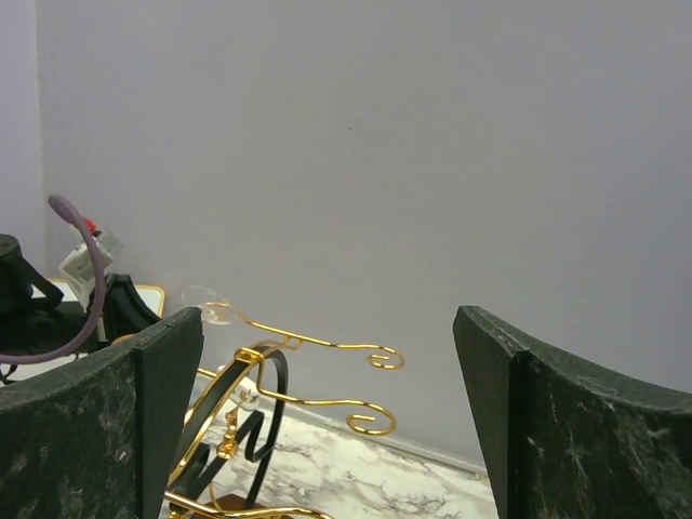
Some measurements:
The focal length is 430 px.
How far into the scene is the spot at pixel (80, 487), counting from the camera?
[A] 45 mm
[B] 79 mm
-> B
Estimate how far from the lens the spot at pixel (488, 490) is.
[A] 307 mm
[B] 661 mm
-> B
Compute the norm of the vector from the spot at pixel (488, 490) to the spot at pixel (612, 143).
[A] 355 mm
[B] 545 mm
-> B
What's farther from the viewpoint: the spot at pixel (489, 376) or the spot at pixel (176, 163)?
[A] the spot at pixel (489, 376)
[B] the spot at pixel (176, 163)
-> B
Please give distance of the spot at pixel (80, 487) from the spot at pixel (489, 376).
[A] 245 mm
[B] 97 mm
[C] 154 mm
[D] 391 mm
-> B
